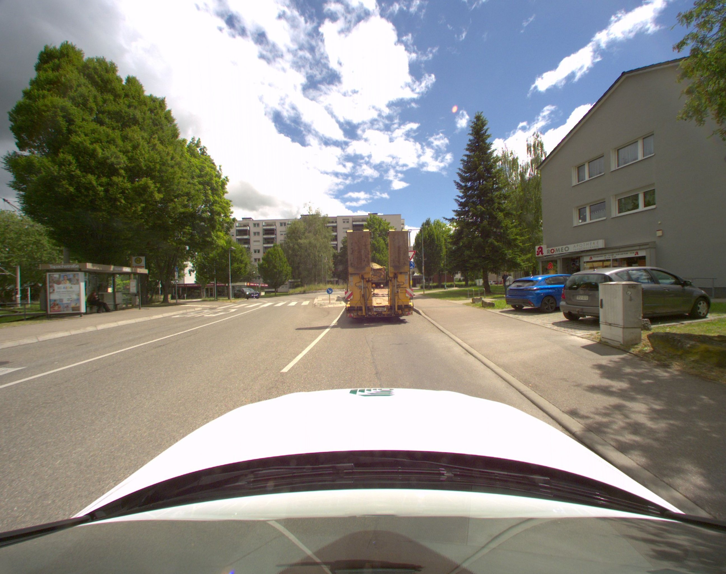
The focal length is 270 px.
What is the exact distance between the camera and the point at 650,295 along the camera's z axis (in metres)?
7.28

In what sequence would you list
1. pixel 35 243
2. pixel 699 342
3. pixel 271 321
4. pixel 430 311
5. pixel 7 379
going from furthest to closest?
1. pixel 35 243
2. pixel 430 311
3. pixel 271 321
4. pixel 7 379
5. pixel 699 342

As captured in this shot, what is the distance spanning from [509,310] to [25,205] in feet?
74.7

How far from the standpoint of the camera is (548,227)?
20650mm

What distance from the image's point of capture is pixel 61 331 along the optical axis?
858cm

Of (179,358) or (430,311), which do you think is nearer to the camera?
(179,358)

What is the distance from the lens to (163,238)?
1916 cm

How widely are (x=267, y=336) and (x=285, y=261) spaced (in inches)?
1948

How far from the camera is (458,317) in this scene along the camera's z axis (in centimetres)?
1060

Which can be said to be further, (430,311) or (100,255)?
(100,255)

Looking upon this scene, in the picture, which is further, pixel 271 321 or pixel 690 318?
pixel 271 321

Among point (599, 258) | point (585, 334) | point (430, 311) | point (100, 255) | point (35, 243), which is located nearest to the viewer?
point (585, 334)

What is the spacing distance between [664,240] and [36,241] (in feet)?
316

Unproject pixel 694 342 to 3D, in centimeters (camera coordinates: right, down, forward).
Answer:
(499, 86, 415)

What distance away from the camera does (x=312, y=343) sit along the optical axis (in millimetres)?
7022

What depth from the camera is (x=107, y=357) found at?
19.2 feet

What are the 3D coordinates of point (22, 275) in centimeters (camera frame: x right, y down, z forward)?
(-7059, -197, 5552)

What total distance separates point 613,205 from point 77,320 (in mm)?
28244

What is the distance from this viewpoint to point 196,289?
70.7 m

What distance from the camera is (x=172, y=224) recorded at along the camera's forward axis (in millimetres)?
17854

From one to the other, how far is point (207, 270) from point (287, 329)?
30172 millimetres

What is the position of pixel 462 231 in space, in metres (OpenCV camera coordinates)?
(8.15, -4.63, 23.57)

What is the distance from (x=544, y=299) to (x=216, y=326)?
12655 mm
